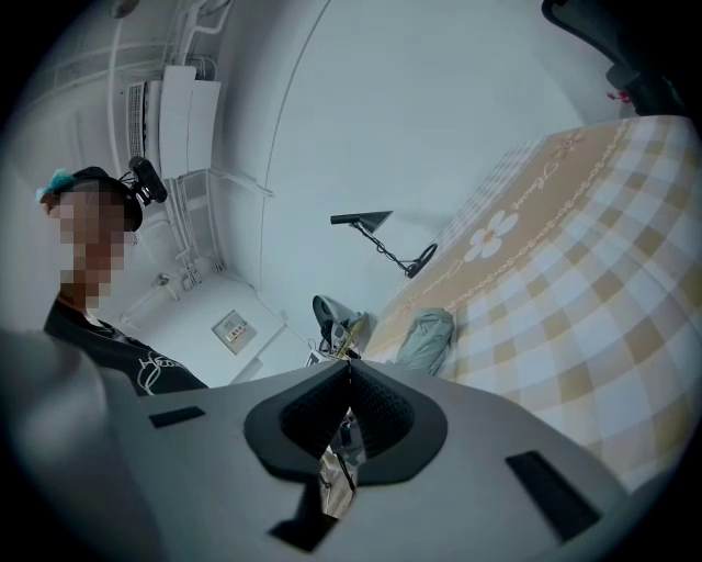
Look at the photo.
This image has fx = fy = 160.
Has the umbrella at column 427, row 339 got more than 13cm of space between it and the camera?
Yes
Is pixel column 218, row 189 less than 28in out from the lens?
No
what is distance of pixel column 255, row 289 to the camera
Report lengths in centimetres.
248.5cm
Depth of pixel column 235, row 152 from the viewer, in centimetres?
117.7cm
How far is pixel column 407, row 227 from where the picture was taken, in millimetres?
970mm
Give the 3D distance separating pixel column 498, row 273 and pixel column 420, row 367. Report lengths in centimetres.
22.3cm
